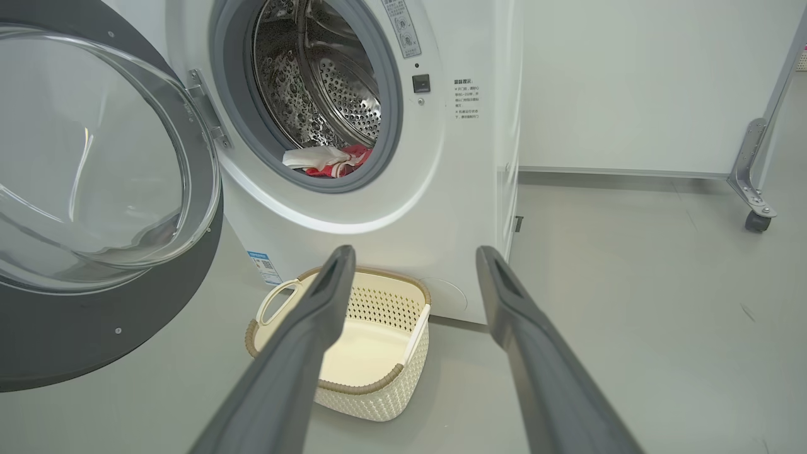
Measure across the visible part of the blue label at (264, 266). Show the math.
Physical size ≈ 9.6 cm
Edges: (256, 252), (276, 285)
Apparent size = √((276 - 256)² + (285 - 252)²) = 39 px
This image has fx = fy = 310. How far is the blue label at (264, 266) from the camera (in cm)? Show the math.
Depth = focal length × physical size / apparent size = 310 × 9.6 / 39 = 76.3 cm
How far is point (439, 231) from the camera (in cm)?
50.4
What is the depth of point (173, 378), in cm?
65.4
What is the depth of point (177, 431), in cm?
55.4
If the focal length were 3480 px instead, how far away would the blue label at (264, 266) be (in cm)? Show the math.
Depth = focal length × physical size / apparent size = 3480 × 9.6 / 39 = 856.6 cm
